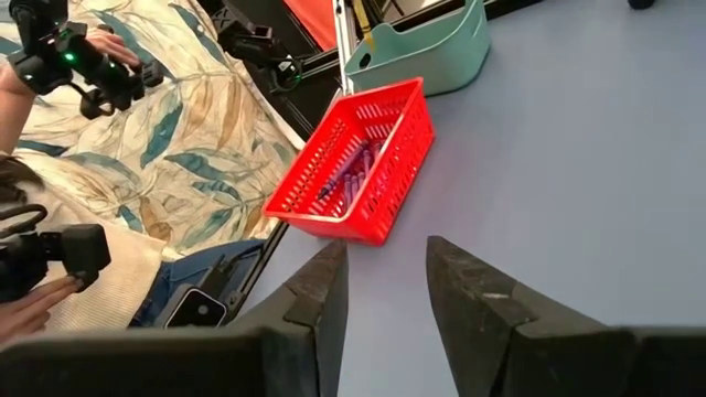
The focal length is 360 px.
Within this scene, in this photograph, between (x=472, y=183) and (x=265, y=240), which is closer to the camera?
(x=472, y=183)

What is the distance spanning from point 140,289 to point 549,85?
2.192ft

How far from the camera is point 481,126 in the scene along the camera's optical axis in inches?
12.26

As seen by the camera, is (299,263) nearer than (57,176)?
Yes

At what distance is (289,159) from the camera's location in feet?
6.983

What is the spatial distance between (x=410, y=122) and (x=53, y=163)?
69.65 inches

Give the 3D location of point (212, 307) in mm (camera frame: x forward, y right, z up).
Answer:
(333, -129, -102)

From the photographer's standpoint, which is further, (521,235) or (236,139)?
(236,139)

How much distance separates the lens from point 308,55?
0.686 metres

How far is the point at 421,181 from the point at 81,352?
0.962ft

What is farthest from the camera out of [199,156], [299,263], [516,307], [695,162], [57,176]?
[199,156]

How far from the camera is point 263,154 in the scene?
201.8 cm

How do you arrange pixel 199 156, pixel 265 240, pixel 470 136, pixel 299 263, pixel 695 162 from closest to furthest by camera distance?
pixel 695 162, pixel 470 136, pixel 299 263, pixel 265 240, pixel 199 156

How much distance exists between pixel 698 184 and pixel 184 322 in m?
0.371

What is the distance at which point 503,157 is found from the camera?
27.4 centimetres

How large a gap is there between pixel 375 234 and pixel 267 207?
0.350 ft

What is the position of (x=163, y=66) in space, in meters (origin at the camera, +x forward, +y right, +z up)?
(1.632, -0.857, 0.599)

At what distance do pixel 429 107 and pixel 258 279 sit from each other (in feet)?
0.827

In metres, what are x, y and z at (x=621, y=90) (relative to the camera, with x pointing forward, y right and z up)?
(0.248, 0.189, 0.074)

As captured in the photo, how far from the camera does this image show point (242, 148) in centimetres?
194.1

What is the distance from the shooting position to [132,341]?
0.113 ft

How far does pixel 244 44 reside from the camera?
2.022ft

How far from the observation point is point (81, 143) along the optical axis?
5.084ft
